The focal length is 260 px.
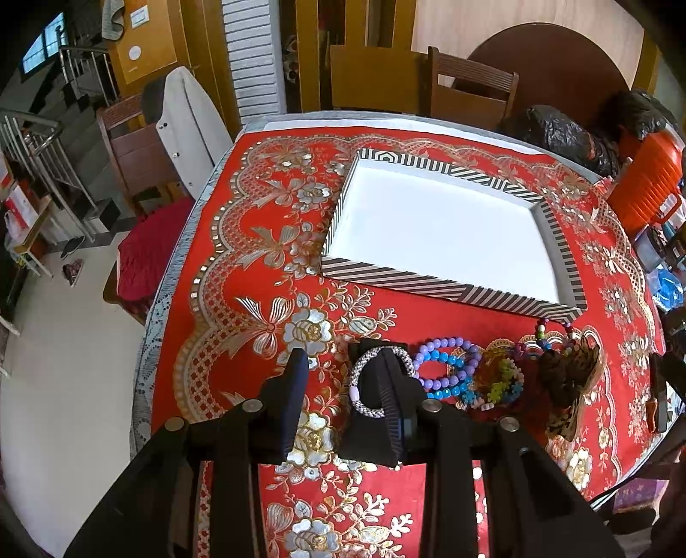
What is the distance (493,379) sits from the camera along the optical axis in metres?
0.226

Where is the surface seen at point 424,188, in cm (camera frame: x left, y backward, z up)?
(-12.3, -37.0, 15.2)

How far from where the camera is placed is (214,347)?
0.796 feet

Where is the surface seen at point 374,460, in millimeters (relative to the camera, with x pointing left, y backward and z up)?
(-24, -179, -139)

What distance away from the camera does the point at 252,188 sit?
1.214 ft

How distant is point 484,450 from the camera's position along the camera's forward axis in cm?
6.1

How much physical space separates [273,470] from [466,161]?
0.564m

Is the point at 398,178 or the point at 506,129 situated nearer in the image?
the point at 398,178

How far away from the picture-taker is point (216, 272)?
289 millimetres

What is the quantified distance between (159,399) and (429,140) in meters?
0.619

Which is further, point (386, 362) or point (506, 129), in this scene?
point (506, 129)

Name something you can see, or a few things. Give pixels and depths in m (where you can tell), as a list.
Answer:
- white tray [454,286]: 0.246 m
- silver bracelet [359,388]
- red cloth [240,266]: 0.294 m

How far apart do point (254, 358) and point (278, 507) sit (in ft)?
0.481

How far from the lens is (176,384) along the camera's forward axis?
0.219 metres

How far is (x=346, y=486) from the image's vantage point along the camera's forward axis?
0.593 feet

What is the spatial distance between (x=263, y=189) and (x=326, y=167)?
0.109 metres

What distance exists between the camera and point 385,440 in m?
0.180

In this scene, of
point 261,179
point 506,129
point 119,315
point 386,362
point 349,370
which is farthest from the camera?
point 119,315
